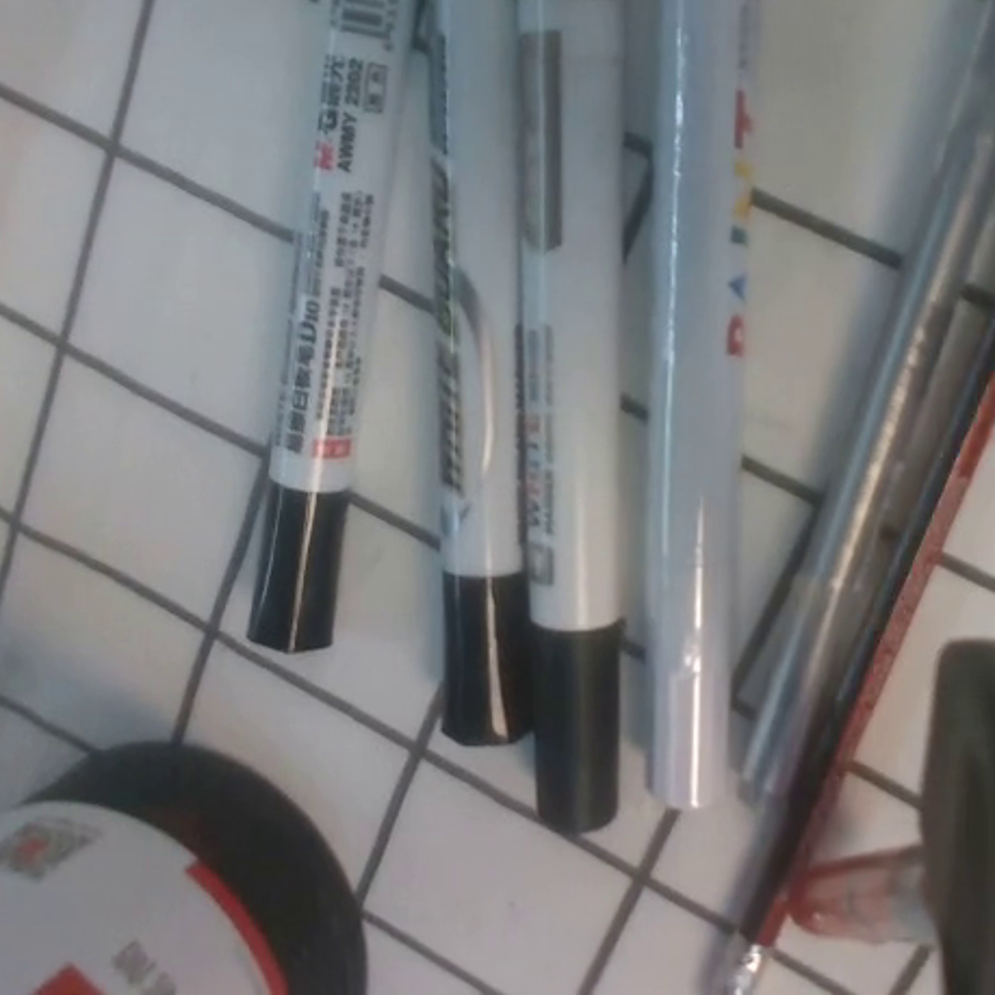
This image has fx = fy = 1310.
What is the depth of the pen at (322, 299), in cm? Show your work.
Actual span ≈ 1.4 cm
Opposite edges: (293, 296), (374, 306)
Apparent span = √((374 − 293)² + (306 − 296)²) = 82 px
Depth = focal length × actual span ÷ apparent span = 1310 × 1.4 ÷ 82 = 22.4 cm
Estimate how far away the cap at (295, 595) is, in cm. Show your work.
Actual span ≈ 3.1 cm
Opposite edges: (287, 652), (310, 493)
Apparent span = √((310 − 287)² + (652 − 493)²) = 161 px
Depth = focal length × actual span ÷ apparent span = 1310 × 3.1 ÷ 161 = 25.2 cm
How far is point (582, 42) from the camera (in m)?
0.200
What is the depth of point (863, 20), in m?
0.201
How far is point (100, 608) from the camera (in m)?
0.269
